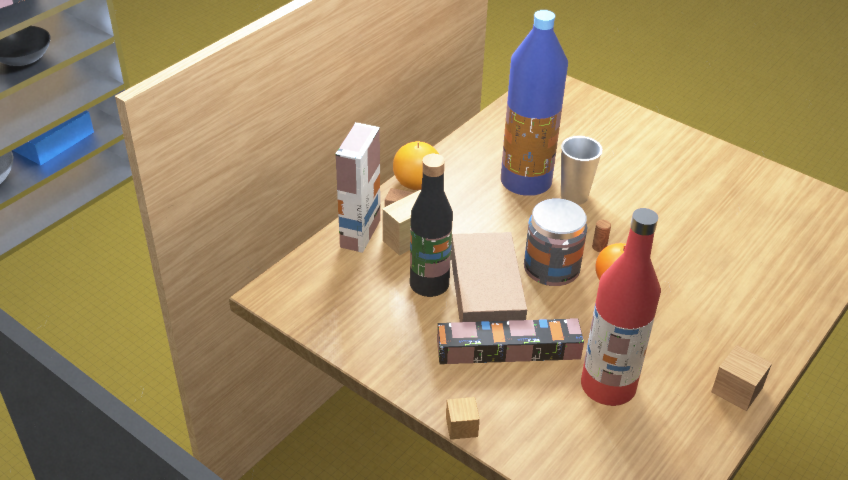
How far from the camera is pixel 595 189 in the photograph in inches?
66.82

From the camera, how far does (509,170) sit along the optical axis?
5.464 ft

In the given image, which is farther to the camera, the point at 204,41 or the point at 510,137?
the point at 204,41

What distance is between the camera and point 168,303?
1619 millimetres

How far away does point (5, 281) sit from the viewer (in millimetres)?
2447

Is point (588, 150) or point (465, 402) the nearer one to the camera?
point (465, 402)

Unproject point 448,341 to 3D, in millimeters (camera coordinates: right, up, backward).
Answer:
(34, -139, -1384)

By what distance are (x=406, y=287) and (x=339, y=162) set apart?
213 mm

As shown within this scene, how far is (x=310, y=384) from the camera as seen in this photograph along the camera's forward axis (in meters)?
2.106

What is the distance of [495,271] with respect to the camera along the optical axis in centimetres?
147.0

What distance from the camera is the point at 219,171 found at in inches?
62.14

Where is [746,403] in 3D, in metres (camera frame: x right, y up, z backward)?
(0.428, -0.217, -1.343)

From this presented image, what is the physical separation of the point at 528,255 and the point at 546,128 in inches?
8.64

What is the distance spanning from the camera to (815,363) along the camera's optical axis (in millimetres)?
2304

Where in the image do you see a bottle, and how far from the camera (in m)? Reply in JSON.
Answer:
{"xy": [431, 232], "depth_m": 1.414}

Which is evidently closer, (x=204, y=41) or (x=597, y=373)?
(x=597, y=373)

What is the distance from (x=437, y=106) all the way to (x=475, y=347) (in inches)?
30.21

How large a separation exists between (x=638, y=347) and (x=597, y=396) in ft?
0.352
